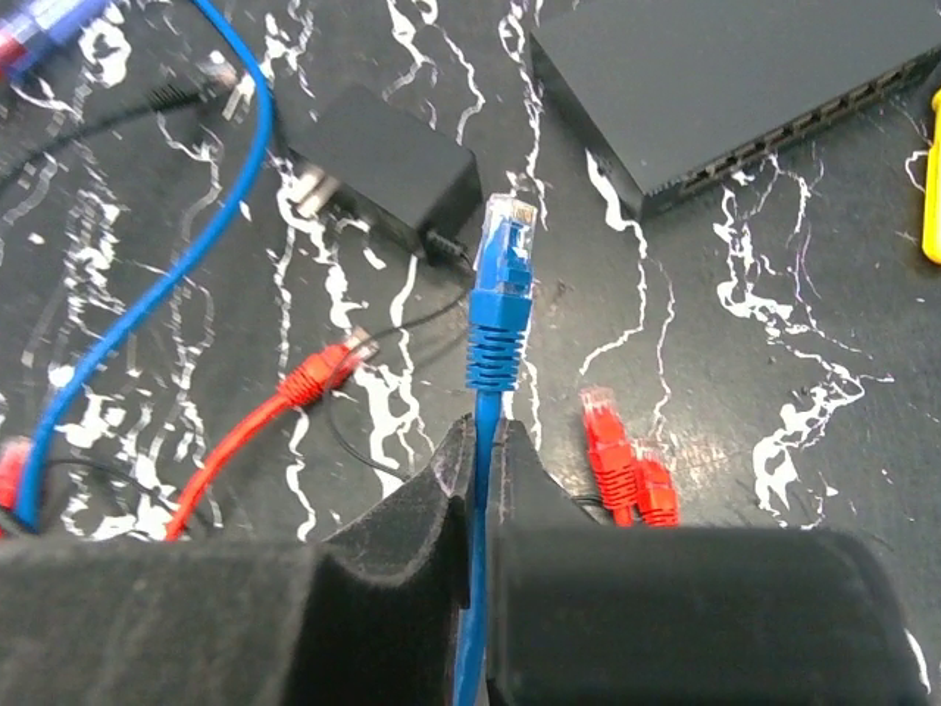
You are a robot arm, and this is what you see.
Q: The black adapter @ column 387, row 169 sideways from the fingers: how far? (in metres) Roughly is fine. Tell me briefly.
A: About 0.04 metres to the left.
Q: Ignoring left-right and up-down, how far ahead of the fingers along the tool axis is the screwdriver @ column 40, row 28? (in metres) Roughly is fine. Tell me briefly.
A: Still 0.26 metres.
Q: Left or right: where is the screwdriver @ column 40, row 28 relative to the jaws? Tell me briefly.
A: Pretty sure it's left.
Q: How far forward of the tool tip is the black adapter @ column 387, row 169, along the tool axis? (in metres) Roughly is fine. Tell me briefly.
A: Approx. 0.15 metres.
